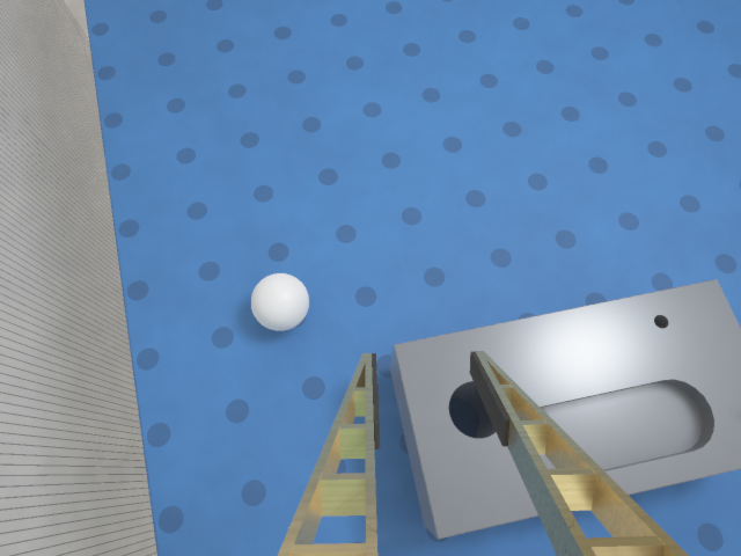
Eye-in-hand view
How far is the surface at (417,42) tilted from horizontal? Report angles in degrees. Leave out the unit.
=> 0
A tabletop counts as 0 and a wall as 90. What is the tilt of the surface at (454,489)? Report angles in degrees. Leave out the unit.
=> 0
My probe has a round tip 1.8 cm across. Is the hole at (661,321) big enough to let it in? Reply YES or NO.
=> NO
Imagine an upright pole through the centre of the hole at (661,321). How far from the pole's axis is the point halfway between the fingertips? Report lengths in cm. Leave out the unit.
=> 16.0
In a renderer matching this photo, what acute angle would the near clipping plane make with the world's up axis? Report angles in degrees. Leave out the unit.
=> 69
